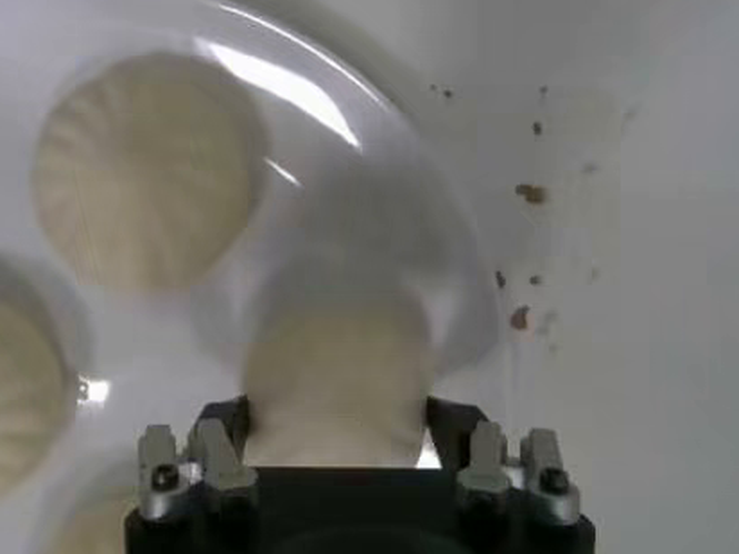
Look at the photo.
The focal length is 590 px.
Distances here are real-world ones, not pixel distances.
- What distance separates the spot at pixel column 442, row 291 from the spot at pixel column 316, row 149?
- 3.3 inches.
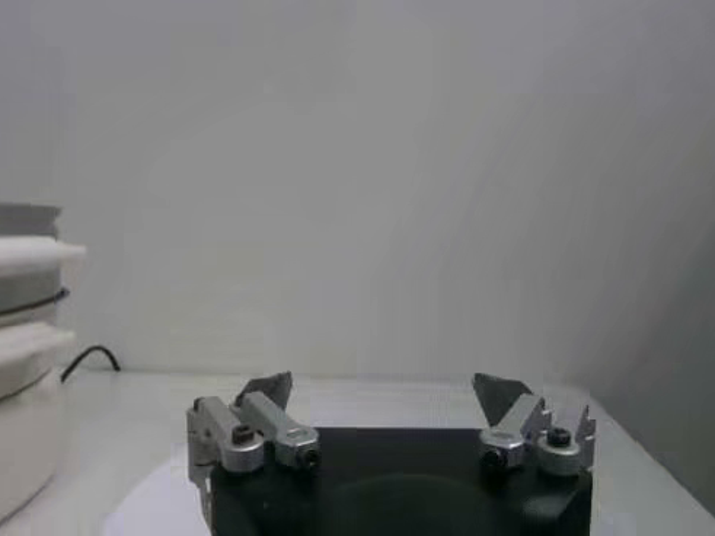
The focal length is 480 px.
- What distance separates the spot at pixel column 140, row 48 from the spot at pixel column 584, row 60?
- 22.4 inches.
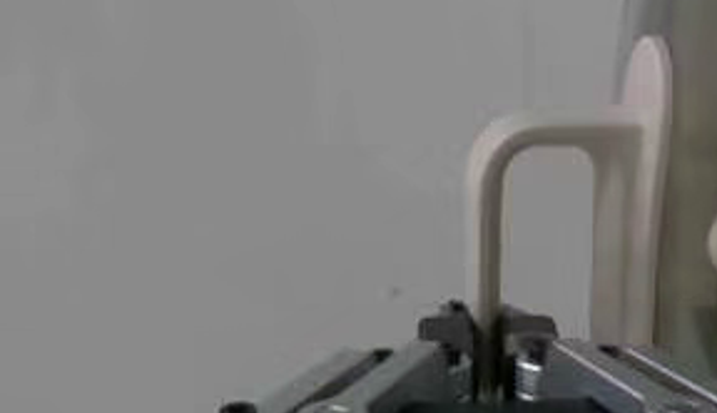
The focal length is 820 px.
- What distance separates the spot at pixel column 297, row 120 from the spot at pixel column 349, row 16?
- 3.0 inches.
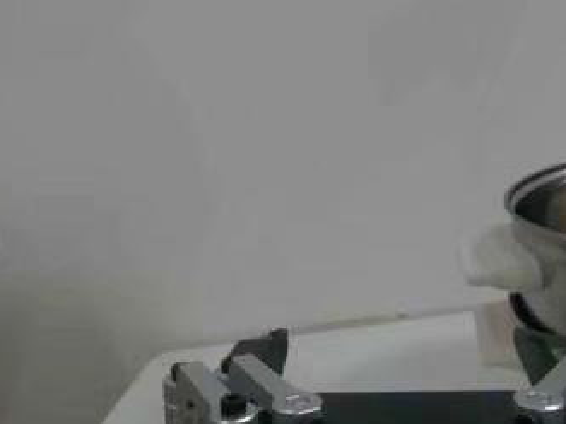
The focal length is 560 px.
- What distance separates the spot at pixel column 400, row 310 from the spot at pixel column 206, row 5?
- 17.5 inches.
